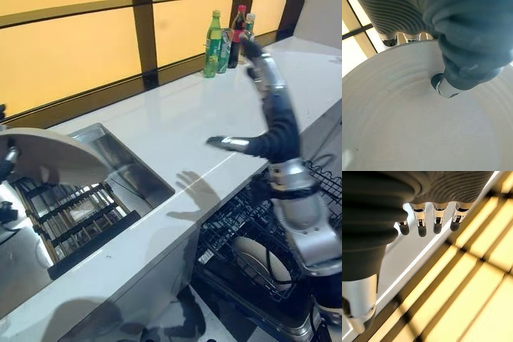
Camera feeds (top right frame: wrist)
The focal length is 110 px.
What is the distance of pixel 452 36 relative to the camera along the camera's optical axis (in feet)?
0.136

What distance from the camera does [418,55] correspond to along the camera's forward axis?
0.091 metres

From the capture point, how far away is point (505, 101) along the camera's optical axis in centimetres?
11.4

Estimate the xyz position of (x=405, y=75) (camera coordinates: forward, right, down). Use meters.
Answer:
(0.096, -0.019, -0.008)

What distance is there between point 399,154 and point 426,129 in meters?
0.033

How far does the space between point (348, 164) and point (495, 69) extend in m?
0.105

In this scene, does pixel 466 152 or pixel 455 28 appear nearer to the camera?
pixel 455 28

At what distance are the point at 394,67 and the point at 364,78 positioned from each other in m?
0.023

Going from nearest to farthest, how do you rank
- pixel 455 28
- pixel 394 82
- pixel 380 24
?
1. pixel 455 28
2. pixel 380 24
3. pixel 394 82

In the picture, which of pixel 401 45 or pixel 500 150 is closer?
pixel 401 45

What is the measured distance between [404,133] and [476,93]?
8.3 cm

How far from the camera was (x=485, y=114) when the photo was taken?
123 mm

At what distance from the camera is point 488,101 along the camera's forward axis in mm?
119

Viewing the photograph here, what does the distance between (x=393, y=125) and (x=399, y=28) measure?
0.080 metres

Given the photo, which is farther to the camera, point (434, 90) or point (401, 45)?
point (434, 90)

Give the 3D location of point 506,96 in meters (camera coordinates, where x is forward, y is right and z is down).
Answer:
(0.114, 0.077, 0.011)

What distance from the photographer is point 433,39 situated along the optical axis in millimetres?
90

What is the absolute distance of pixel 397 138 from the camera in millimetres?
100

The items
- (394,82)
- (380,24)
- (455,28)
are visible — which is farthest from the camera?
(394,82)

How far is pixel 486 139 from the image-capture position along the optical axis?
0.384ft

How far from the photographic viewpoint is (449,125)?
0.373ft

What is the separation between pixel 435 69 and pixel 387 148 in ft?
0.274

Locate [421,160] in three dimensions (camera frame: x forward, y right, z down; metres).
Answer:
(0.100, -0.005, 0.069)
